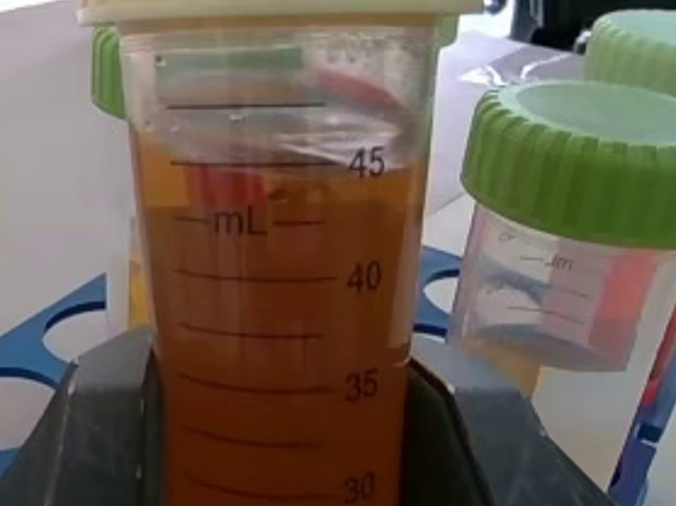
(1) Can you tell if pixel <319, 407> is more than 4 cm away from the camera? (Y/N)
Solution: Y.
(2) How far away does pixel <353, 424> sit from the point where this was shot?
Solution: 8.1 cm.
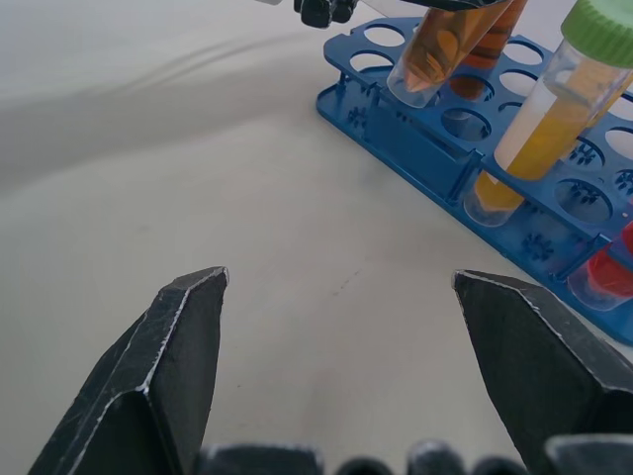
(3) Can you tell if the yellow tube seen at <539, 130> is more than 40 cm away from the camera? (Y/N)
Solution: N.
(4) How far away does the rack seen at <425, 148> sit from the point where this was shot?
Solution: 24.8 cm.
